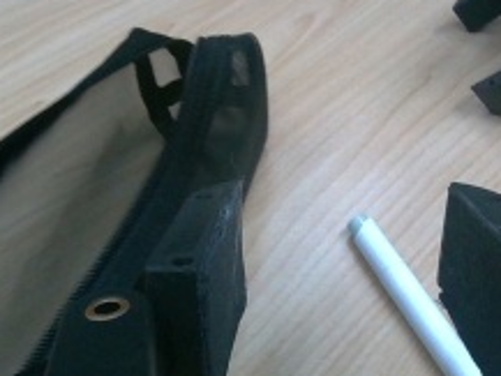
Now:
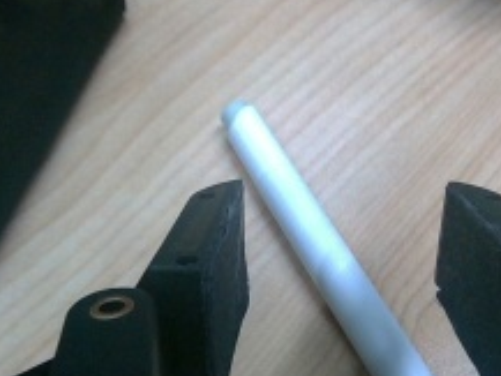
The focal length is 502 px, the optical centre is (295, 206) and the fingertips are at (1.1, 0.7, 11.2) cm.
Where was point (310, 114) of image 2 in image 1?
[409, 220]
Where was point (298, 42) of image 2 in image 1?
[394, 164]
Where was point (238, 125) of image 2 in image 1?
[363, 231]
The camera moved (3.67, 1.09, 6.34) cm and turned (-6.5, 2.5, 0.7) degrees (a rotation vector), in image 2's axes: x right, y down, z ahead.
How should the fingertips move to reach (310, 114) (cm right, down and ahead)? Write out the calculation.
In image 1: (409, 220)
Lens distortion: small
Without the rotation = (409, 220) rotated by (6.5, -2.5, -0.7) degrees = (386, 162)
Shift in x = 386 − 310 = 76 px
Pixels from centre = 386 − 295 = 91 px
Depth = (focal length × move right − pixels from centre × move ahead) / shift = (502 × 3.67 − 91 × 6.34) / 76 = (1842.34 − 576.94) / 76 = 1265.4 / 76 = 16.7 cm
Right of the camera = (x − centre x) × depth / focal length = (310 − 295) × 16.7 / 502 = 0.5 cm
Down from the camera = (y − centre y) × depth / focal length = (114 − 206) × 16.7 / 502 = -3.1 cm
From the fingertips = (right, down, depth) − fingertips = (0.5, -3.1, 16.7) − (1.1, 0.7, 11.2) = (-0.6, -3.8, 5.5) cm
Is that point where the fingertips would close? no
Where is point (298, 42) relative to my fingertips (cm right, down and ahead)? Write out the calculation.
In image 1: (394, 164)
Lens distortion: small
Without the rotation = (394, 164) rotated by (6.5, -2.5, -0.7) degrees = (372, 105)
Shift in x = 372 − 298 = 74 px
Pixels from centre = 372 − 295 = 77 px
Depth = (focal length × move right − pixels from centre × move ahead) / shift = (502 × 3.67 − 77 × 6.34) / 74 = (1842.34 − 488.18) / 74 = 1354.16 / 74 = 18.3 cm
Right of the camera = (x − centre x) × depth / focal length = (298 − 295) × 18.3 / 502 = 0.1 cm
Down from the camera = (y − centre y) × depth / focal length = (42 − 206) × 18.3 / 502 = -6.0 cm
From the fingertips = (right, down, depth) − fingertips = (0.1, -6.0, 18.3) − (1.1, 0.7, 11.2) = (-1.0, -6.7, 7.1) cm
Is that point where the fingertips would close? no
